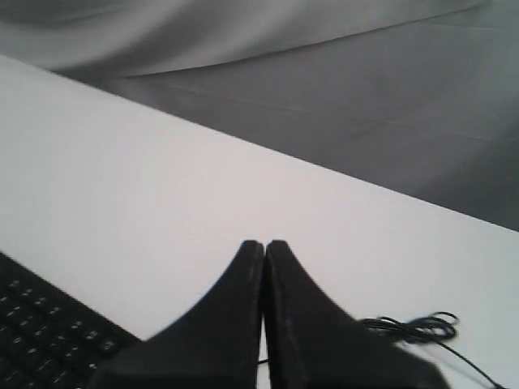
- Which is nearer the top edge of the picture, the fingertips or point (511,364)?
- The fingertips
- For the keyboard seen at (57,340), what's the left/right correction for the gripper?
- Left 176 millimeters
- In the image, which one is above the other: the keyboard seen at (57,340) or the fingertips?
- The fingertips
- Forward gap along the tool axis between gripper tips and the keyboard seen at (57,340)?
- Approx. 182 millimeters
